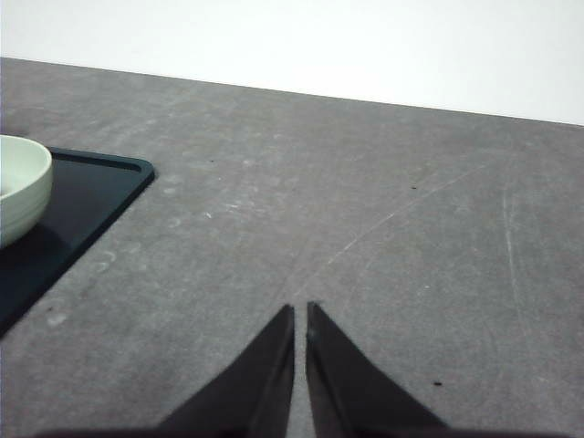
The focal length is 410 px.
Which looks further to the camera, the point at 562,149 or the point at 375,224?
the point at 562,149

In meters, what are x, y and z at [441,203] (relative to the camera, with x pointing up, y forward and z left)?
(0.015, 0.426, -0.145)

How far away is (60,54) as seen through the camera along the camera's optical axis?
2.394 ft

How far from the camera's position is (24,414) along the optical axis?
21.0 centimetres

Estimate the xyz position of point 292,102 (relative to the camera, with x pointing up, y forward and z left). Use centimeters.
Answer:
(18.5, 66.2, 1.2)

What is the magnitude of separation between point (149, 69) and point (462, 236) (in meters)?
0.603

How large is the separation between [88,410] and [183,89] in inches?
21.74

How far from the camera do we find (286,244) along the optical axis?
1.141 ft

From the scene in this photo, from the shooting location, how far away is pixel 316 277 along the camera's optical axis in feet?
1.033

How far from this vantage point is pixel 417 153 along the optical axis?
20.84 inches

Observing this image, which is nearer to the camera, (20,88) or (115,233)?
(115,233)

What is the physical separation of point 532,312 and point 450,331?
0.234ft

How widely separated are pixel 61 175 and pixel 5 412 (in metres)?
0.256

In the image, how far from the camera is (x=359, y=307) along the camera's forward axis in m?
0.293

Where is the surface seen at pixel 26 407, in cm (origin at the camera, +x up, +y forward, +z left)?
(-9.8, 21.3, 14.2)

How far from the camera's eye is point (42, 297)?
0.277 m

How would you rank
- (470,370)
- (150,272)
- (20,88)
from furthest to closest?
(20,88) → (150,272) → (470,370)

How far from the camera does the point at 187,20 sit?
0.671m

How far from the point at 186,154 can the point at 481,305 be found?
34.2 centimetres

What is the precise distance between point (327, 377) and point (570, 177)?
1.760ft

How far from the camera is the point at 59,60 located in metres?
0.736

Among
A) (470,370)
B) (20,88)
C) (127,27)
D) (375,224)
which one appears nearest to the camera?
(470,370)

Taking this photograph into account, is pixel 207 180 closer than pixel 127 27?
Yes
